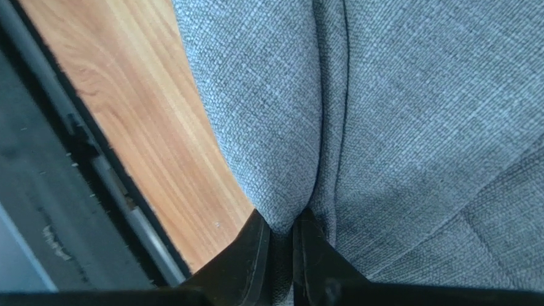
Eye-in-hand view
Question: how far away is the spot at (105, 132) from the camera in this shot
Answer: 8.1 in

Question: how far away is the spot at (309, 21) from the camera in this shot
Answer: 4.7 in

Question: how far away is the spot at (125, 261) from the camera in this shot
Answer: 9.4 in

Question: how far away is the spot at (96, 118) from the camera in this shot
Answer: 8.1 in

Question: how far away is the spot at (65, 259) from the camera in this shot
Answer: 10.8 in

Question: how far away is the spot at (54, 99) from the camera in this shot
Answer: 9.1 in

